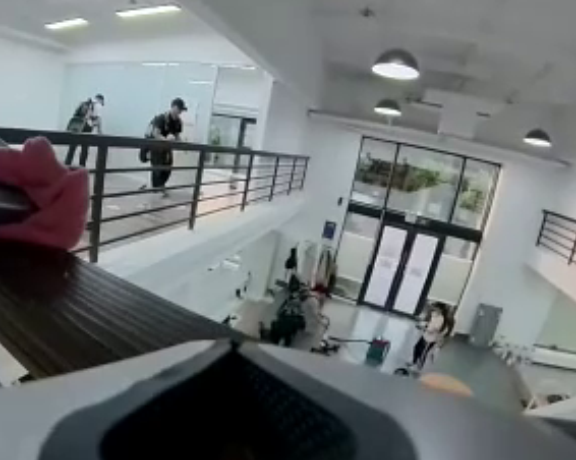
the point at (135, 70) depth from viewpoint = 16 ft
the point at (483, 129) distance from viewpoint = 21 ft
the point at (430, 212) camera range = 24 ft
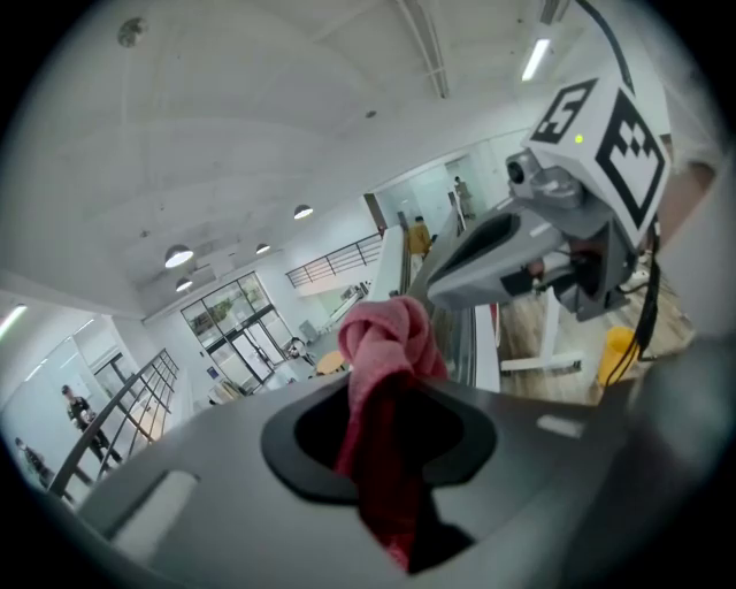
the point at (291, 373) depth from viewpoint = 21 ft
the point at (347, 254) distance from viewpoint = 19 ft
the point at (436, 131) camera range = 10 ft
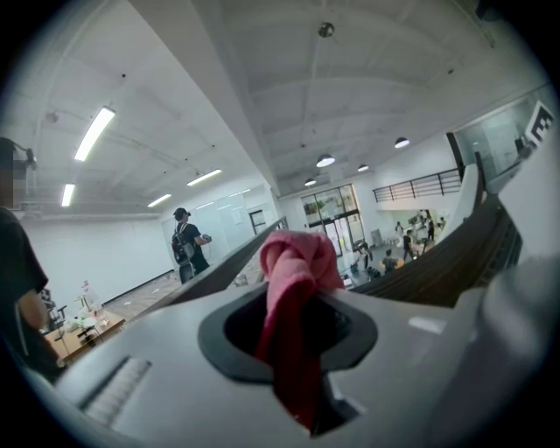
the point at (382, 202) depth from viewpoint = 22 ft
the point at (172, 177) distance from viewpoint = 13 ft
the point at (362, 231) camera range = 25 ft
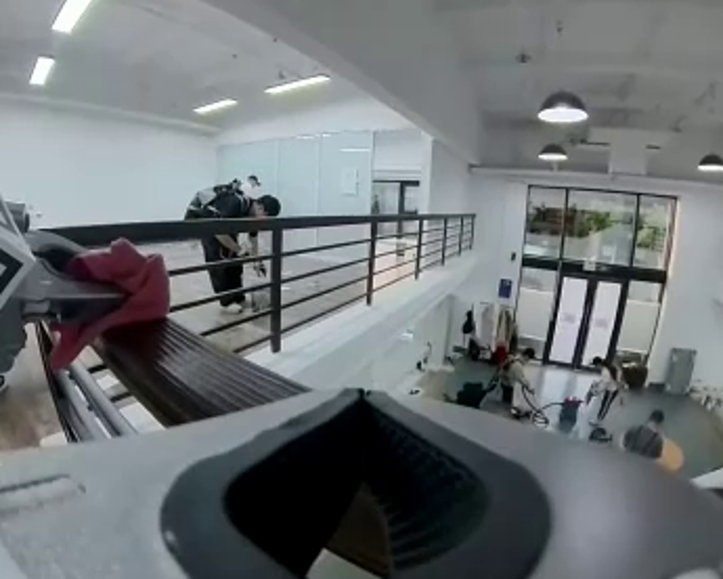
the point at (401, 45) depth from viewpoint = 8 ft
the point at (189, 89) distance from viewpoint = 18 ft
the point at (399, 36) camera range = 8 ft
